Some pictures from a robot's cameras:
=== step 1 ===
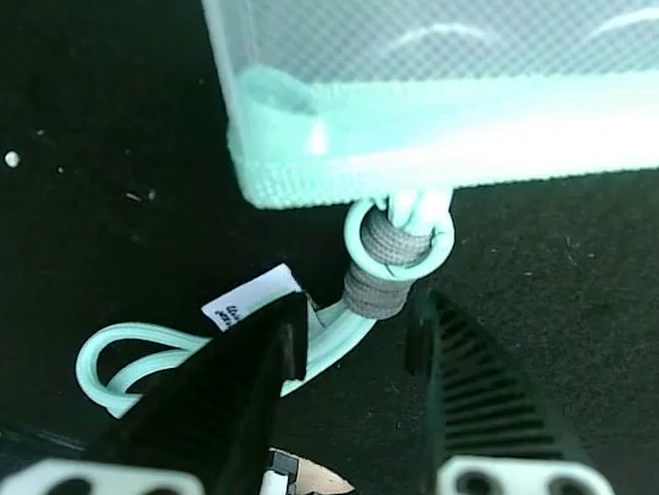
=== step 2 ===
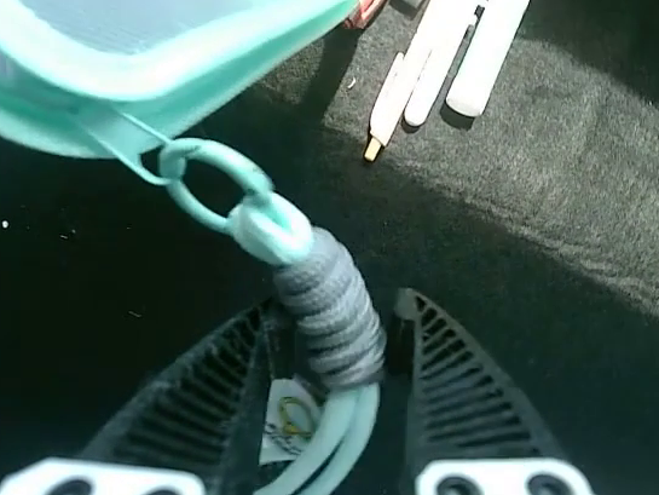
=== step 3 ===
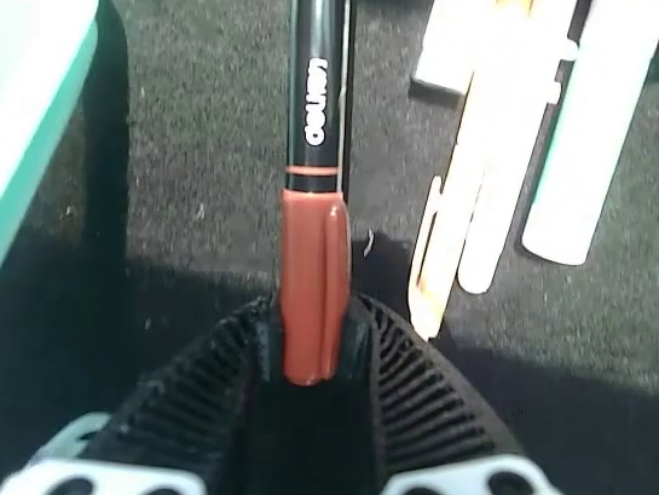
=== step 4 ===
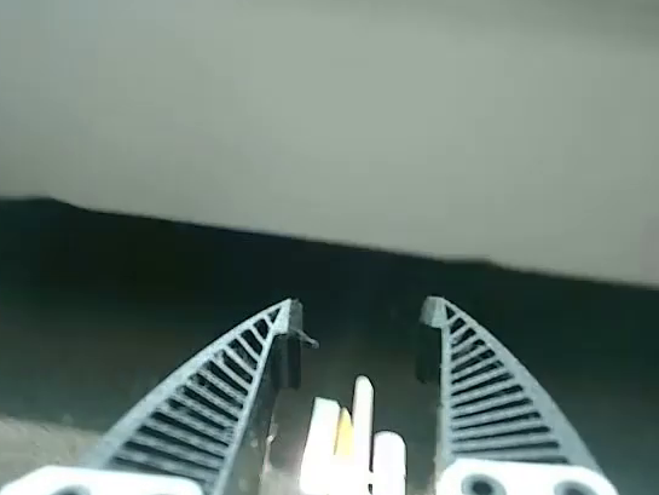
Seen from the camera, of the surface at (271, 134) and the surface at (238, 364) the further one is the surface at (271, 134).
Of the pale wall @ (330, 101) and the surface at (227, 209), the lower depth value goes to the pale wall @ (330, 101).
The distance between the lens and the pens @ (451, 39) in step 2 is 28.8 centimetres.
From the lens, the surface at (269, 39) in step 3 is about 16.2 centimetres away.
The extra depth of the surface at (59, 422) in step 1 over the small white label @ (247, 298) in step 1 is 6.0 centimetres.
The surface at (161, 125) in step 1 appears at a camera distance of 12.2 centimetres.
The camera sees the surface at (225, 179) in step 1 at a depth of 13.1 centimetres.
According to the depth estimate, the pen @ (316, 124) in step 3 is 12.3 centimetres from the camera.
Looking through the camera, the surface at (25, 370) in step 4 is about 39.8 centimetres away.
